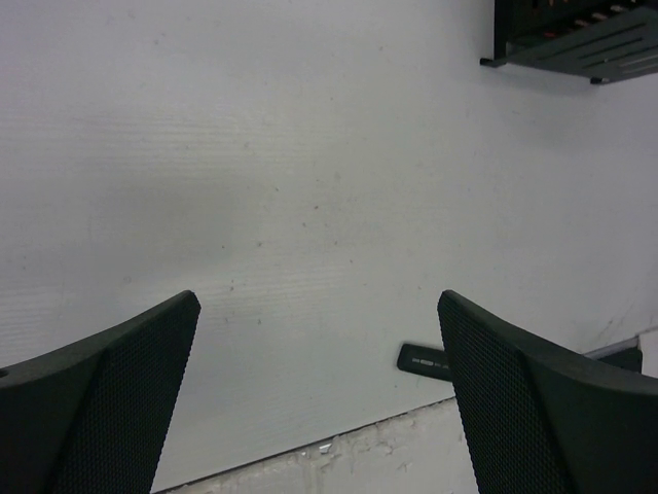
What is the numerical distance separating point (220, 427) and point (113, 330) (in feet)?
0.684

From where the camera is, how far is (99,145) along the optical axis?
0.755 ft

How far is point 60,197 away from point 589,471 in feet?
0.859

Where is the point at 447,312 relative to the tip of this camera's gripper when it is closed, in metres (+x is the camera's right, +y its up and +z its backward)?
(0.045, 0.004, 0.016)

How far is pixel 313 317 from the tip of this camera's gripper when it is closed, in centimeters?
16.1

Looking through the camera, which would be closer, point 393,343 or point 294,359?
point 294,359

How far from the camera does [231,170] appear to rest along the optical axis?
26.7 centimetres

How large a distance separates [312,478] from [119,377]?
0.886 feet

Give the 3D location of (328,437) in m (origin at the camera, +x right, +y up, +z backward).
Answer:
(-0.006, -0.154, -0.327)

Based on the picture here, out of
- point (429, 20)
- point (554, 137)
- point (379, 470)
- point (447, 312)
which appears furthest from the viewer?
point (554, 137)

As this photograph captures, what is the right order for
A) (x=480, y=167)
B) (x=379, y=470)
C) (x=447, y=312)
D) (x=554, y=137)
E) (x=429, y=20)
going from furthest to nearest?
1. (x=554, y=137)
2. (x=480, y=167)
3. (x=379, y=470)
4. (x=429, y=20)
5. (x=447, y=312)

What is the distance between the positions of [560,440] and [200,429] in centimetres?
26.3

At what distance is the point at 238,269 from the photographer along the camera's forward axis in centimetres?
27.6

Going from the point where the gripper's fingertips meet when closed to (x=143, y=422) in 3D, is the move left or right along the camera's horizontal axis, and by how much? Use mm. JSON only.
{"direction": "left", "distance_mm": 43}

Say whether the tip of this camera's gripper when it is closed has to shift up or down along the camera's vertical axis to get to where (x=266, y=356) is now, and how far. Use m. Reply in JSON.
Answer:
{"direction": "down", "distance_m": 0.053}

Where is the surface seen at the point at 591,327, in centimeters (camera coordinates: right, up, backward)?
(31.4, -9.5, -48.6)

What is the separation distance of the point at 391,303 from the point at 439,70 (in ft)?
0.658

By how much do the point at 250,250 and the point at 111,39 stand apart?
148mm

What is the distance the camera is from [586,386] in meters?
0.061

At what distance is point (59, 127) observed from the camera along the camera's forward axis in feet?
0.722

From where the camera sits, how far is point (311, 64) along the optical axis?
0.284 m

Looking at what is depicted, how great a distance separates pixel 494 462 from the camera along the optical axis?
0.095 metres

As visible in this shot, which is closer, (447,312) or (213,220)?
(447,312)

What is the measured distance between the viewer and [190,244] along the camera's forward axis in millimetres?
260

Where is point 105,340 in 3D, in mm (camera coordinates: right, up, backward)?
(-56, -22, -97)

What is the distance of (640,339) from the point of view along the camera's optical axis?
538 millimetres

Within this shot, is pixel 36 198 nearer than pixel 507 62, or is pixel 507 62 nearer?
pixel 36 198
